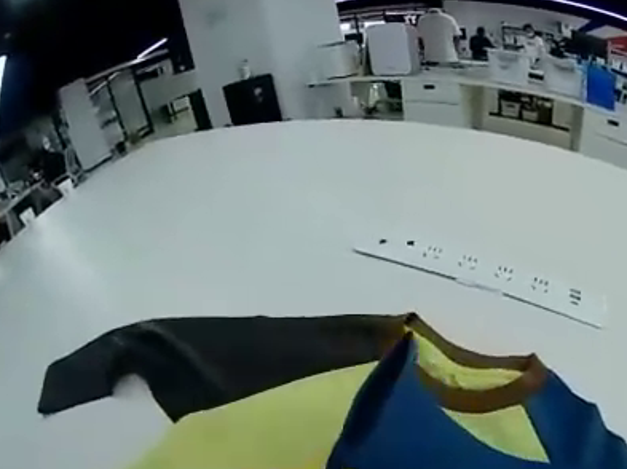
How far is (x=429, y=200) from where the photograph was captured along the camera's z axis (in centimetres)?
46.9

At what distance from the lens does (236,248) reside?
0.452 meters

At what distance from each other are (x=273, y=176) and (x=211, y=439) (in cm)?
52.2

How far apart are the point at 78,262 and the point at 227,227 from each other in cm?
35.1

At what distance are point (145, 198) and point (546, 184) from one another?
2.808 ft

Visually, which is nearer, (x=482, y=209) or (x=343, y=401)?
(x=343, y=401)

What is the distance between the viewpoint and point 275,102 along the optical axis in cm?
255.5

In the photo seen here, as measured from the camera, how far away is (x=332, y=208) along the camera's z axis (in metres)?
0.495

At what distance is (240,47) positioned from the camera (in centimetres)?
252.7

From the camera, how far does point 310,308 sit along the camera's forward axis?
32.5 cm

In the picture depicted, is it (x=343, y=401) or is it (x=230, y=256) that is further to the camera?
(x=230, y=256)

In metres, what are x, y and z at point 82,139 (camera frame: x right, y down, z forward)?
(-4.261, -2.063, 5.094)

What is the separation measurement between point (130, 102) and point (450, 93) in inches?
231.48

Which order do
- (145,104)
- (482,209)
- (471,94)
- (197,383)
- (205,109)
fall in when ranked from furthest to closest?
(145,104), (205,109), (471,94), (482,209), (197,383)

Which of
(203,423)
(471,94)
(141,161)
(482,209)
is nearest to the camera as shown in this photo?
(203,423)

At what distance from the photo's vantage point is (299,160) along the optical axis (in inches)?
27.98

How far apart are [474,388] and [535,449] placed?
0.067m

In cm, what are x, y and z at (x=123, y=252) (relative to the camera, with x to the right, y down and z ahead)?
(-33.8, 1.7, 53.4)

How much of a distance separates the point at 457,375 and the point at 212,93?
3.287 m

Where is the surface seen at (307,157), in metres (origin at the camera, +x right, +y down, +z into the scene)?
(-0.014, -0.170, 0.721)

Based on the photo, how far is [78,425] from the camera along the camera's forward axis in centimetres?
23.8

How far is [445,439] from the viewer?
0.557 ft

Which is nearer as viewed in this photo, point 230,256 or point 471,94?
point 230,256
